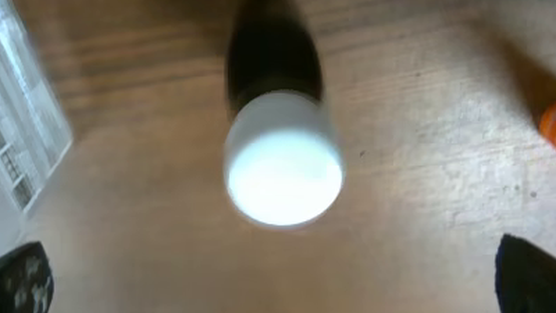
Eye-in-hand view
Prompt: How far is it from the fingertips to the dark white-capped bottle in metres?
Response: 0.025 m.

